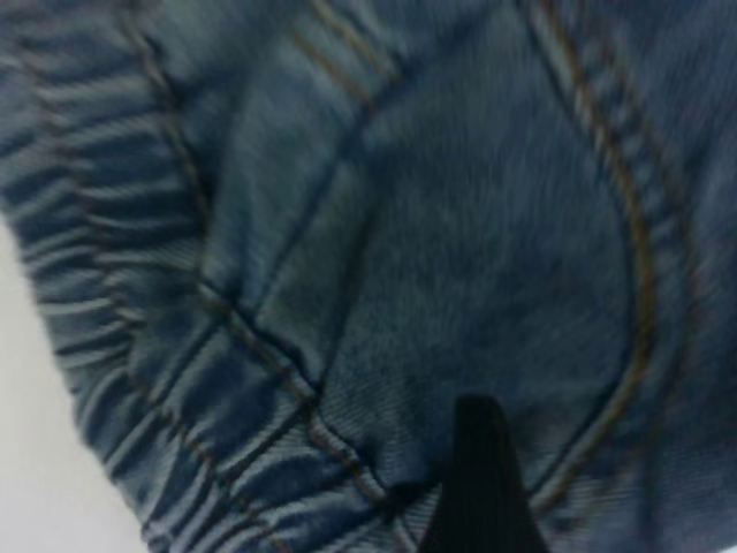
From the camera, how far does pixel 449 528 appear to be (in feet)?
0.281

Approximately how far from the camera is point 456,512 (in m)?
0.089

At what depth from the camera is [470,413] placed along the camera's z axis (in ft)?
0.385

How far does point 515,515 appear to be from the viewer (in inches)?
3.48

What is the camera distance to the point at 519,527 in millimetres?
86

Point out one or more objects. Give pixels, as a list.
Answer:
- waistband (104,289)
- stitched back pocket (484,265)

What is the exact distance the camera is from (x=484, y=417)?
0.116 m

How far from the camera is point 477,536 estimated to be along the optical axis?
84 millimetres

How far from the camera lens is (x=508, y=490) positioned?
9.4 cm
